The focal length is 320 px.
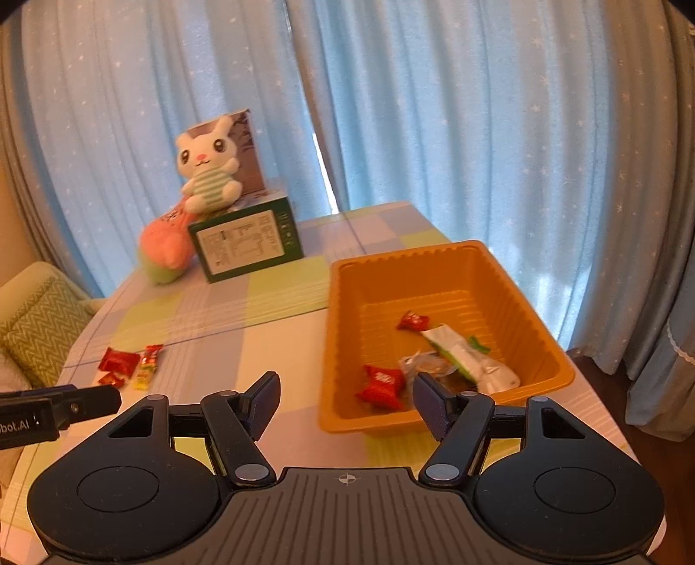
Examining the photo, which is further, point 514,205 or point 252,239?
point 514,205

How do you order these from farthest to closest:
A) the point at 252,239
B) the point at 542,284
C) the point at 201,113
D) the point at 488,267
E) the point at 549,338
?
1. the point at 542,284
2. the point at 201,113
3. the point at 252,239
4. the point at 488,267
5. the point at 549,338

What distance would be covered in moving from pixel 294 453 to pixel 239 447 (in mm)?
255

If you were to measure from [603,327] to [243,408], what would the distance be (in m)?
1.397

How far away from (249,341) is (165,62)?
0.916 m

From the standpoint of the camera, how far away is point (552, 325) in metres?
0.976

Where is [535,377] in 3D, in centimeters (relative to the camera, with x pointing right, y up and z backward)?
(18.1, -7.3, -26.8)

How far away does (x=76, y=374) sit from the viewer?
0.443 m

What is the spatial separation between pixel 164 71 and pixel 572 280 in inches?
56.57

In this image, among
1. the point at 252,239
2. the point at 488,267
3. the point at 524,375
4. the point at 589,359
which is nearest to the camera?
the point at 524,375

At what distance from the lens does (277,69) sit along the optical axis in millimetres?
630

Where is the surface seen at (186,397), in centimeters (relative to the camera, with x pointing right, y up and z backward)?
(-20.6, -12.5, -37.4)

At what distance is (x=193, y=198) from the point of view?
0.549 m

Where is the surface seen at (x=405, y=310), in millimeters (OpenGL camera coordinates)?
(81, -14, -441)

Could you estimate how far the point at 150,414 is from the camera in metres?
0.076

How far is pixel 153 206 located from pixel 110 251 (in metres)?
0.436

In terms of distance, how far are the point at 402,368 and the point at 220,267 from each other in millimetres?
431

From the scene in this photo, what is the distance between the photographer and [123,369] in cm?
41.4

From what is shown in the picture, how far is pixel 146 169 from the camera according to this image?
841 mm

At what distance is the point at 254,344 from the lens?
1.449 feet

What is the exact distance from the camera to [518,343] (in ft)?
1.007

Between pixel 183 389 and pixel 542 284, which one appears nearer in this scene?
pixel 183 389

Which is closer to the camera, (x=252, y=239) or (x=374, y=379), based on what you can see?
(x=374, y=379)
